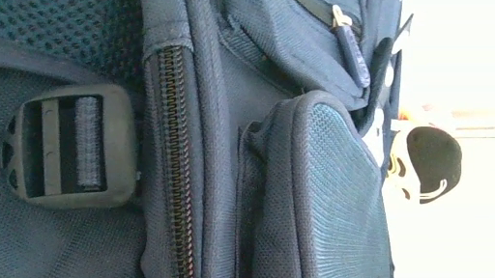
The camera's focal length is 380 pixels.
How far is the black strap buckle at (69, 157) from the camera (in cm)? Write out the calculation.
Physical size ≈ 3.3 cm
Edges: (69, 87), (69, 208)
Size in the image = 208 - 87 = 121 px
Distance from the camera = focal length * physical size / size in the image = 380 * 3.3 / 121 = 10.4 cm
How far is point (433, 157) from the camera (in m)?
0.503
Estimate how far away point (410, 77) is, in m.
0.640
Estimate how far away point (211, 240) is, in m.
0.096
